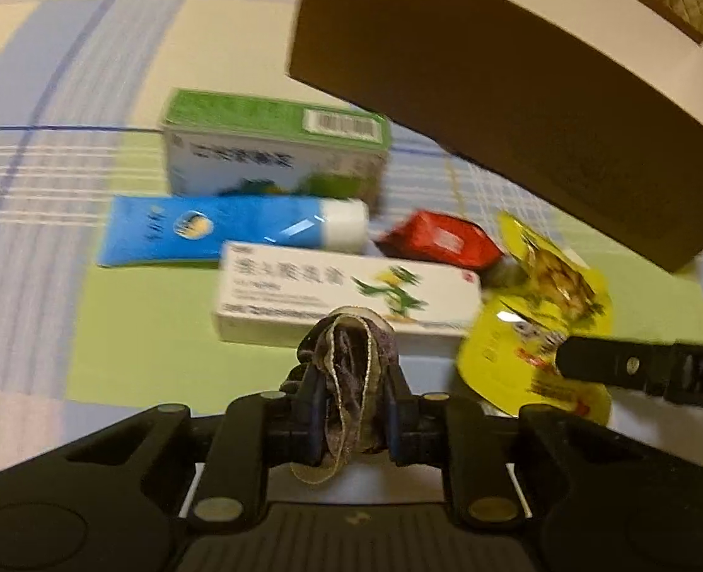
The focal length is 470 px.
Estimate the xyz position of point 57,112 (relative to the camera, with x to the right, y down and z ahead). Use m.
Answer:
(-0.202, -0.115, 0.260)

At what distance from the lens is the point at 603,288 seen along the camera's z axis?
0.241 m

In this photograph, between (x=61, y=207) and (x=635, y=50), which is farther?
(x=635, y=50)

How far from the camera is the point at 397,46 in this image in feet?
0.871

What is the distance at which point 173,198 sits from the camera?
0.245 metres

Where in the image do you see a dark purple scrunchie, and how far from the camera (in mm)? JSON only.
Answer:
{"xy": [348, 365], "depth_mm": 133}

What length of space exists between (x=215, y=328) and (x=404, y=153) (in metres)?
0.174

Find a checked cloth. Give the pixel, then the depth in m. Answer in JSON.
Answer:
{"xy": [23, 175], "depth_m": 0.234}

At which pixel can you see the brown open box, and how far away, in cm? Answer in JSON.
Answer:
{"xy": [528, 112], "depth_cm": 26.7}

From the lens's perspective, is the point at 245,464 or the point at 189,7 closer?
the point at 245,464

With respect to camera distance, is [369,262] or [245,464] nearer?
[245,464]

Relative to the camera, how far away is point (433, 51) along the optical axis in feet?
0.850

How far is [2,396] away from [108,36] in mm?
283

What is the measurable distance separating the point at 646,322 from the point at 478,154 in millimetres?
171

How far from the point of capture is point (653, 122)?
229mm

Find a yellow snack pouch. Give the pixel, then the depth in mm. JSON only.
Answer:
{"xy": [543, 327], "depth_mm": 208}

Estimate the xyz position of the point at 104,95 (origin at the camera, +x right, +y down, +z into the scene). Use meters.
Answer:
(-0.172, -0.130, 0.275)

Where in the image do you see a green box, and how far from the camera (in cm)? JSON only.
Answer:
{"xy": [275, 148], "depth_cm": 22.3}

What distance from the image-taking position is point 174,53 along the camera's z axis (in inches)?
12.12

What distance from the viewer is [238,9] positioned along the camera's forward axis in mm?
351

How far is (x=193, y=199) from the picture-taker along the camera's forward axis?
24.6 cm

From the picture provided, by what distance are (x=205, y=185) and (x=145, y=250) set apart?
0.157 ft

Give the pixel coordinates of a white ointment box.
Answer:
[347,295]
